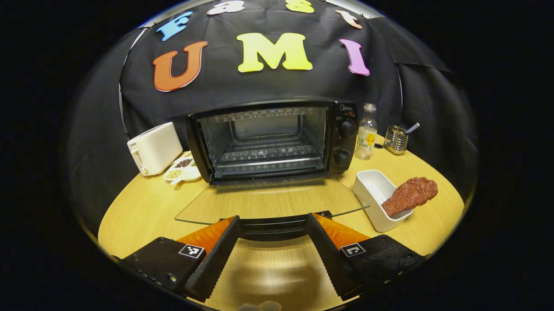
How distant is the point at (x=217, y=59) from the point at (x=355, y=169)?
a: 0.71 m b: 1.42 m
Answer: a
which of the point at (x=355, y=169) and the point at (x=252, y=209) does the camera see from farther away
a: the point at (x=252, y=209) b: the point at (x=355, y=169)
Answer: b
I need the depth offset of the point at (x=217, y=59) relative to the point at (x=338, y=152), please.
a: 0.18 m b: 0.53 m c: 0.37 m d: 0.26 m
Answer: a
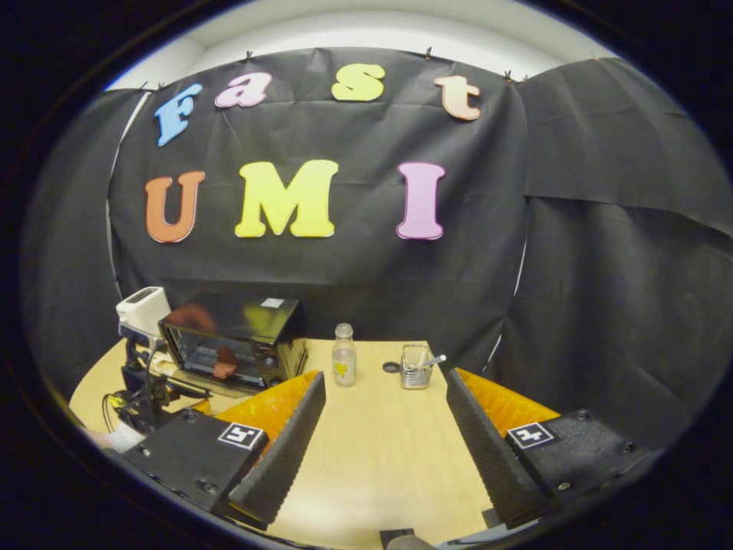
How distant is the point at (x=192, y=287) from the oven at (x=235, y=340)?
a: 0.97 m b: 0.34 m c: 1.63 m d: 0.57 m
Answer: d
which of the point at (x=459, y=445) and the point at (x=312, y=134) does the camera see from farther away
a: the point at (x=312, y=134) b: the point at (x=459, y=445)
Answer: a
I need the depth offset of the point at (x=477, y=249) relative to the oven at (x=235, y=340), please.
a: 0.81 m b: 0.38 m c: 1.73 m d: 3.67 m
Answer: b
